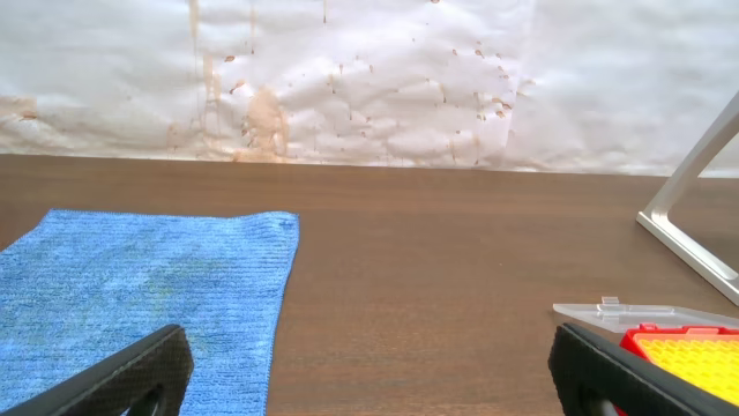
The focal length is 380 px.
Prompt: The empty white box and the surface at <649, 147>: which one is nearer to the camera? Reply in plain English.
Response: I'd need a view that shows the empty white box, and this one doesn't.

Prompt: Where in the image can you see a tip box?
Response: <687, 346>

